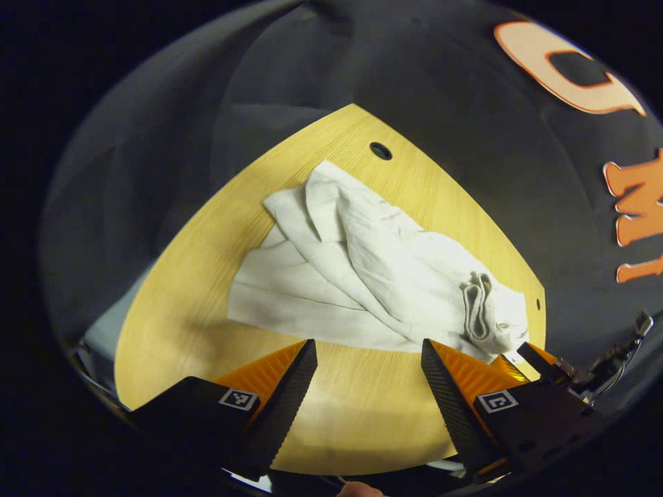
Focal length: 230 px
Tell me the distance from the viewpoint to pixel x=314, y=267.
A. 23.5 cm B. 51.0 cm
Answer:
A.
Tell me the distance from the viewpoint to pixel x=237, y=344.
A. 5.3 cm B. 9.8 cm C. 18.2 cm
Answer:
C.
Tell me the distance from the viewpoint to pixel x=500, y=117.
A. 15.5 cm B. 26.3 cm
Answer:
B.
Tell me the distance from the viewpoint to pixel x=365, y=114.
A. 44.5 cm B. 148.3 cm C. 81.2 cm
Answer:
A.
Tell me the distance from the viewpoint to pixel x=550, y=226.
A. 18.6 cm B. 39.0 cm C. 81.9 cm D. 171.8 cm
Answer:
B.
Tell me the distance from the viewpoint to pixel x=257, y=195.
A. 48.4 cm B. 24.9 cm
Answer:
B.
